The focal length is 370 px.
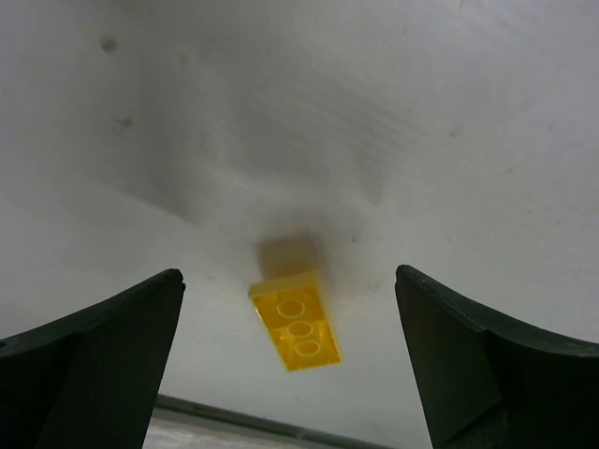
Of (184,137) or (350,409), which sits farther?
(350,409)

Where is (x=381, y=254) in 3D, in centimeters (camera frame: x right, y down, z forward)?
(4.1, 1.4, 18.9)

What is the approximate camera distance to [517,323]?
87mm

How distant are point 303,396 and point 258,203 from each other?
0.17m

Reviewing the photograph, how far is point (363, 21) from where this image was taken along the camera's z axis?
0.13 meters

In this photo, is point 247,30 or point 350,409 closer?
point 247,30

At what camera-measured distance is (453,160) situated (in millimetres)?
159

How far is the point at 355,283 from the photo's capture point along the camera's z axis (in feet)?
0.66

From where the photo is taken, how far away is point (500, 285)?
20.6 cm

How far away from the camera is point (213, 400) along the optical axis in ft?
0.87

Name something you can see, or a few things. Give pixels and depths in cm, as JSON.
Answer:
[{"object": "yellow brick", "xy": [297, 320], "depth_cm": 18.4}]

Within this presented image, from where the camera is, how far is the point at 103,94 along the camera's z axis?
0.453 ft

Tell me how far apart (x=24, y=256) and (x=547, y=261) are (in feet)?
0.89

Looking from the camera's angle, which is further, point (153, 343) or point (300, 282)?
point (300, 282)

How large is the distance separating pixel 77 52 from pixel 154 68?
0.087 feet

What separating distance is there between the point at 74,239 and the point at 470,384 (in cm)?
17.7

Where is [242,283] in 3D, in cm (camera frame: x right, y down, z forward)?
(-3.1, 3.0, 19.8)

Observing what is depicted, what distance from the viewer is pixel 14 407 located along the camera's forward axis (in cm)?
6.3
